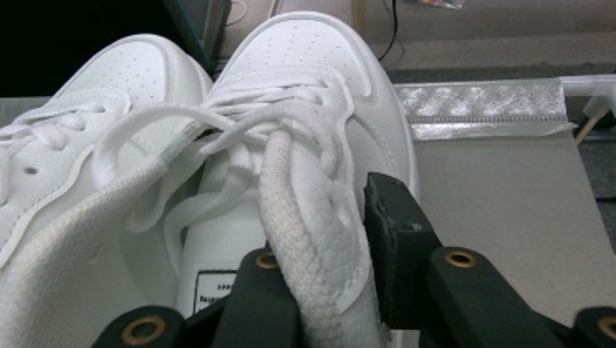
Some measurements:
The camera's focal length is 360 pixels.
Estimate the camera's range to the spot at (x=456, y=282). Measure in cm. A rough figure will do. 6cm
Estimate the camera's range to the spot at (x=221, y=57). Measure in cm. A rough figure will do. 168cm
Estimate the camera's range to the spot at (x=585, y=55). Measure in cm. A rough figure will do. 126cm
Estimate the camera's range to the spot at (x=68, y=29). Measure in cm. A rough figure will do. 103cm
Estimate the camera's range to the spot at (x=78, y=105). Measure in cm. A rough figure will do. 16cm
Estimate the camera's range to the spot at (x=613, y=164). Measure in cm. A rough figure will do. 107cm
